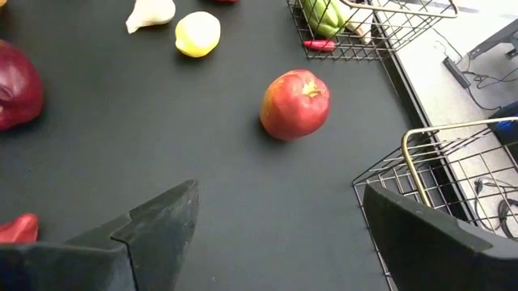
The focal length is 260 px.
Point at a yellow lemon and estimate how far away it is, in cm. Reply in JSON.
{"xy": [198, 27], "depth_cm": 32.1}
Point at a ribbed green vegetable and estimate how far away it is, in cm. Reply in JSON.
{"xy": [333, 15], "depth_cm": 40.7}
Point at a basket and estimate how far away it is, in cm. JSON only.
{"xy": [364, 37], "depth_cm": 46.5}
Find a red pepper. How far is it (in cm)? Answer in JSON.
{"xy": [320, 44], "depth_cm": 42.8}
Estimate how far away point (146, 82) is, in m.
0.321
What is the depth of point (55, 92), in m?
0.283
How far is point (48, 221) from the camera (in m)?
0.239
